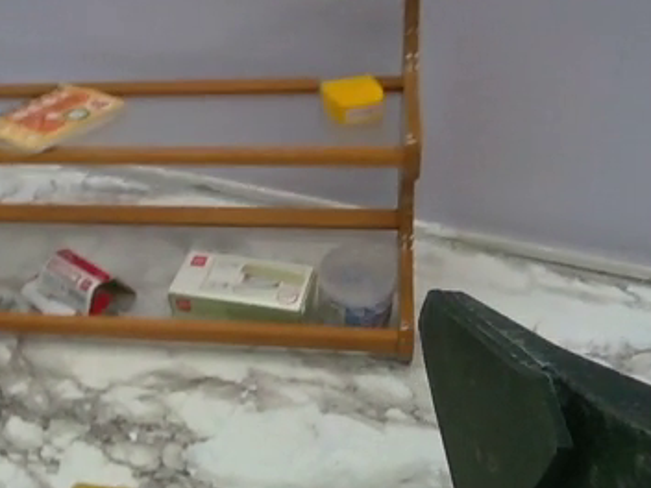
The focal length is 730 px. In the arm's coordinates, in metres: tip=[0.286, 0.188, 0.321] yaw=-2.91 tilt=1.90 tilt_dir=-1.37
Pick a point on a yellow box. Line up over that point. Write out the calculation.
Yellow box: pixel (352, 100)
Spot straight below the gripper: below the picture
Offset right in the picture ≈ 0.088 m
Offset up in the picture ≈ 0.395 m
Picture right, in the arm's axes = (cos(yaw), sin(yaw)) = (cos(-2.91), sin(-2.91)) = (-0.973, -0.230)
Picture up, in the arm's axes = (-sin(yaw), cos(yaw)) = (0.230, -0.973)
Move = offset right * picture right + offset up * picture up = 0.088 * (-0.973, -0.230) + 0.395 * (0.230, -0.973) = (0.005, -0.405) m
Target = tip + move = (0.286, 0.188) + (0.005, -0.405) = (0.291, -0.217) m
Distance to move = sqrt(0.005^2 + (-0.405)^2) = 0.405 m
Lined up to begin with (within 0.02 m)? 0.405 >= 0.02, so no
